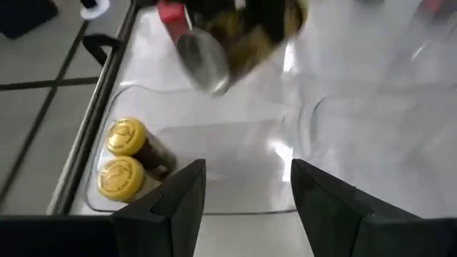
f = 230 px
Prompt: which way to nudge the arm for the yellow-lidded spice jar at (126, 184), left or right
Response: Left

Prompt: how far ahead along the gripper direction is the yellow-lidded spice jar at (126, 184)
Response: Approximately 0.111 meters

